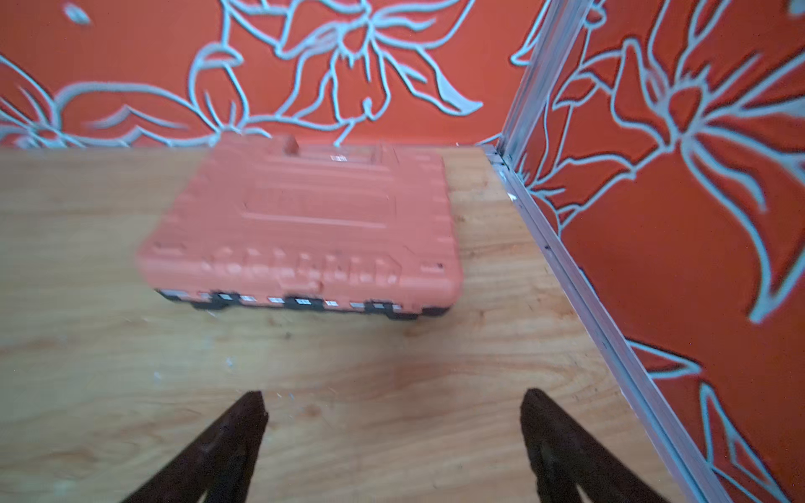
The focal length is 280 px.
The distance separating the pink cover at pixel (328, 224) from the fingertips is 185 millimetres.
